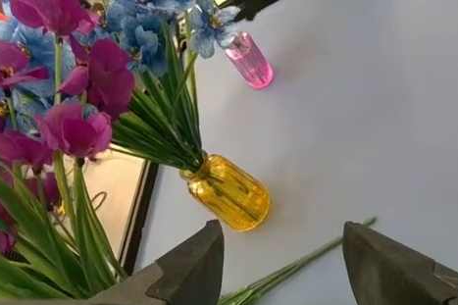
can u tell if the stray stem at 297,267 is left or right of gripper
right

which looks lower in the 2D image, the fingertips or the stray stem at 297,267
the stray stem at 297,267

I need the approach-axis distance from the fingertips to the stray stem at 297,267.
17.7 centimetres

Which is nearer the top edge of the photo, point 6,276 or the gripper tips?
the gripper tips

